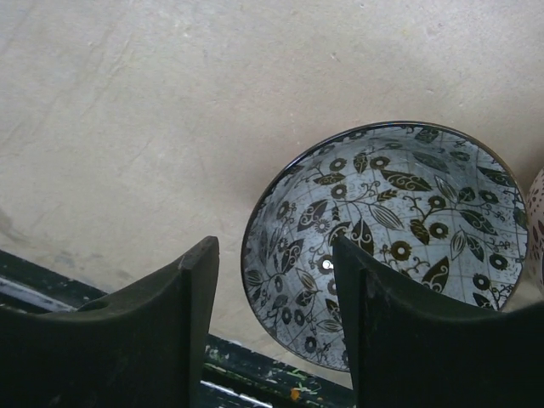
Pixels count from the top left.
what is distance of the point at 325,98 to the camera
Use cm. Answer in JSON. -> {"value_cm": 16.7}
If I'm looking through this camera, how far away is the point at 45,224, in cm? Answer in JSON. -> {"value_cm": 19.4}
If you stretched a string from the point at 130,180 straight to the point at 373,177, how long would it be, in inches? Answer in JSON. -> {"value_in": 5.2}
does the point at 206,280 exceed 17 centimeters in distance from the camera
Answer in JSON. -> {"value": false}
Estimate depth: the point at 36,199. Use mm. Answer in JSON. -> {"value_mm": 188}
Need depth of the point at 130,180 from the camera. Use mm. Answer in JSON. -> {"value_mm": 184}
